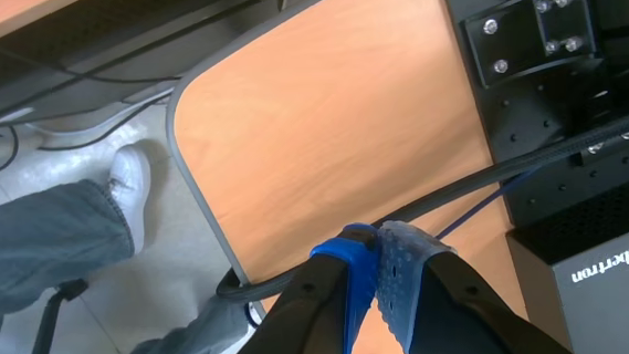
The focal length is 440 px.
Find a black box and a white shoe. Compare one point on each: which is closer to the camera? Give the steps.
Black box: at (603, 272), depth ~ 33.2 cm
White shoe: at (128, 184), depth ~ 95.5 cm
Depths: 33.2 < 95.5
Answer: black box
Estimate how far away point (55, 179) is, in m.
1.021
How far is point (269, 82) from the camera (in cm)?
33.6
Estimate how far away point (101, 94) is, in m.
0.708
